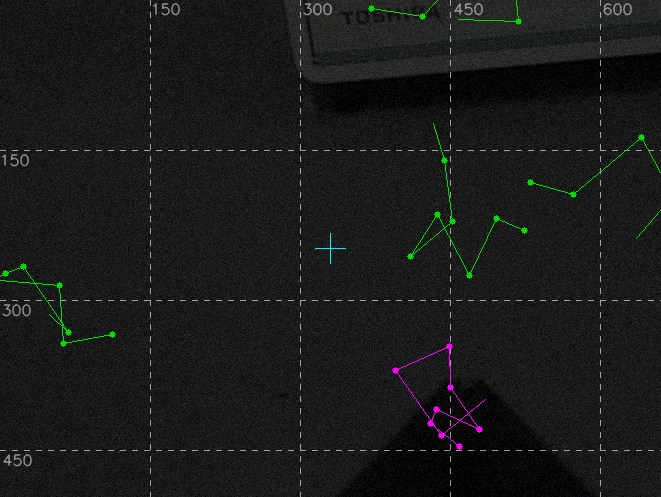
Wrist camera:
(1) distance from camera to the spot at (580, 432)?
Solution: 263 mm
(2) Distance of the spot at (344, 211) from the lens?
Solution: 371 mm
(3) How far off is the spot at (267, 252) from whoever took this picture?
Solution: 356 mm
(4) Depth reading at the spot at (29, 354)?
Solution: 328 mm
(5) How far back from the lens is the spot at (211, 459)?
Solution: 278 mm
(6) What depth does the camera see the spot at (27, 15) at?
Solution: 586 mm
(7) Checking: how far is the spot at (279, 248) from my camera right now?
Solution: 356 mm
